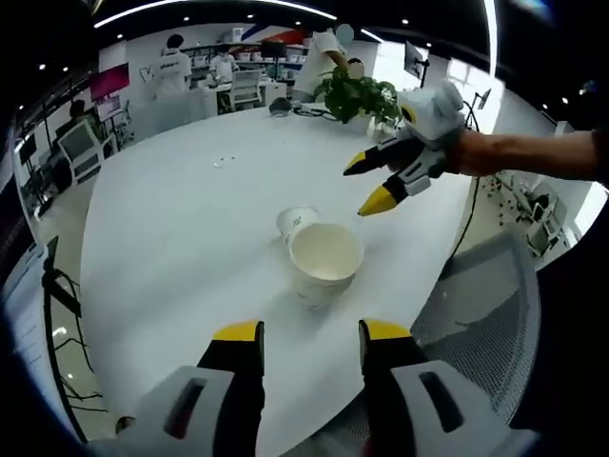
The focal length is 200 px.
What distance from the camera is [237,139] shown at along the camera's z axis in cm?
65.7

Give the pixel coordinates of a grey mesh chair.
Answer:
(485, 305)

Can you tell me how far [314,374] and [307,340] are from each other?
48 mm

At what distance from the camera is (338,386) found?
0.624 feet

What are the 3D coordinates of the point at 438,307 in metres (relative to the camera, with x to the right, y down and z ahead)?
(0.259, 0.158, 0.319)

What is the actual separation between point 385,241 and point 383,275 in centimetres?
8.2

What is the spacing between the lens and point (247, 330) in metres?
0.091

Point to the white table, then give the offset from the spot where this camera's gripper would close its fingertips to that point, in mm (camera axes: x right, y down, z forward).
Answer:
[190, 219], offset (-235, -68, 232)

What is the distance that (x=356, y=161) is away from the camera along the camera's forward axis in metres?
0.296

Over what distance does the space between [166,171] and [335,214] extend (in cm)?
50.2

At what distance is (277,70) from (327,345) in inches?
167.38

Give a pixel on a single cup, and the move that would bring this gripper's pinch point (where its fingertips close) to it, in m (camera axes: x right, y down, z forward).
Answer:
[296, 222], offset (-0.016, -0.059, 0.171)

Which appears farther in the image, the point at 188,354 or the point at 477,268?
the point at 477,268

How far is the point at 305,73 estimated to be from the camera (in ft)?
4.143

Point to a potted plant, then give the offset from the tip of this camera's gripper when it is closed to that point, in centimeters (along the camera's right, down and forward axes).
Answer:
(360,96), offset (20.2, -56.0, 51.9)

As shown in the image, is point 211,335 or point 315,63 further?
point 315,63

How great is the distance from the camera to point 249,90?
2.359 metres

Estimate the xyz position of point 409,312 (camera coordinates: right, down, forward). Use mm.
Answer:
(158, 133, 268)

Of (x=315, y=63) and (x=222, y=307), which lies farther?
(x=315, y=63)

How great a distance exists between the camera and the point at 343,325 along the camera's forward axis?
0.825 feet

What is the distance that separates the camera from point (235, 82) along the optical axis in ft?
7.015
